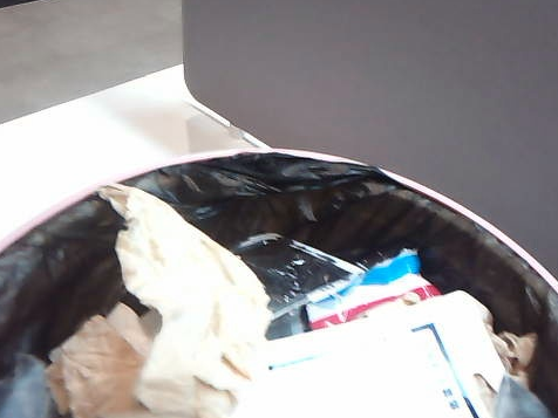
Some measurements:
To bring the tool in line with the trash can, nudge it left.
